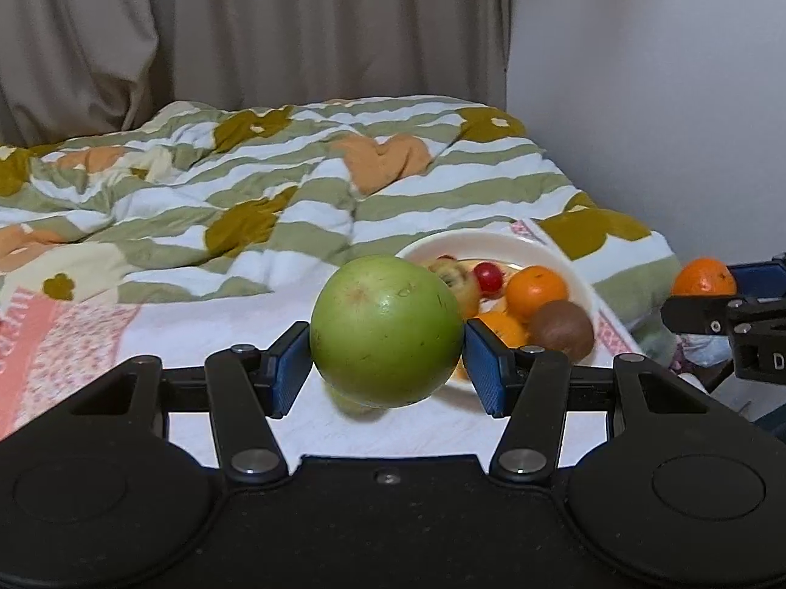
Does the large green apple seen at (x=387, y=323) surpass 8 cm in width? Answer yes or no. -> no
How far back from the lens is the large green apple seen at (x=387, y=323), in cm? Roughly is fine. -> 13
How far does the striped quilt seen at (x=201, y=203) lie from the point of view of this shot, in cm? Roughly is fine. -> 88
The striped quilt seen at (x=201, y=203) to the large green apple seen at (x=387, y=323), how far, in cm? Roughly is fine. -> 84
